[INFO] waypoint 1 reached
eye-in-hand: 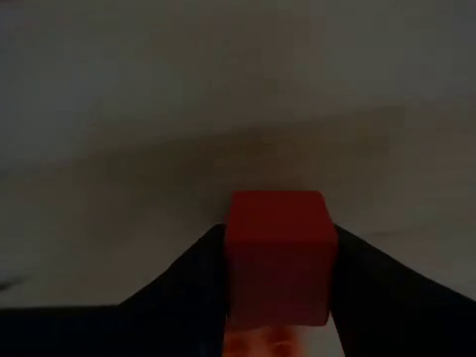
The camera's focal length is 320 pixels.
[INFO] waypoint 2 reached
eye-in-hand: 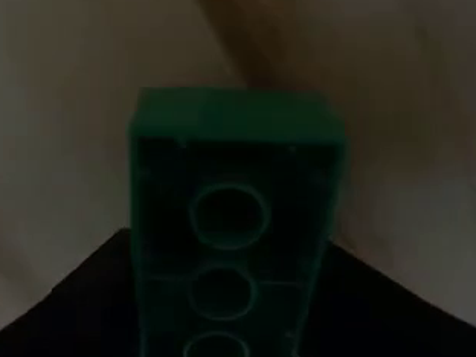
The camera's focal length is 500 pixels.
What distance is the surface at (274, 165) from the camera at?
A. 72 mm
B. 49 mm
A
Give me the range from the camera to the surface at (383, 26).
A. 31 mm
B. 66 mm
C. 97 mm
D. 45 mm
C
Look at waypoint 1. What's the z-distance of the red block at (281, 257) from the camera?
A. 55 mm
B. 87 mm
B
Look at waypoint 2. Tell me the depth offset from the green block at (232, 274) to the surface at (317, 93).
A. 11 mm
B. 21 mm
B
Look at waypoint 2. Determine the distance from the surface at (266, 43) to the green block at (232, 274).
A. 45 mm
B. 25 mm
A
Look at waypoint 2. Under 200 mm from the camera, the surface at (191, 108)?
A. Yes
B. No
A
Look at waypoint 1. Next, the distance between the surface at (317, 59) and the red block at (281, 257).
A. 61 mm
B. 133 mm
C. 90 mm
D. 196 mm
A
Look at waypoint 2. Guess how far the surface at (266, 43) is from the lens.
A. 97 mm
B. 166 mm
A
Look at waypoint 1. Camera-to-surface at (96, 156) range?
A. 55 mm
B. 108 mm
B
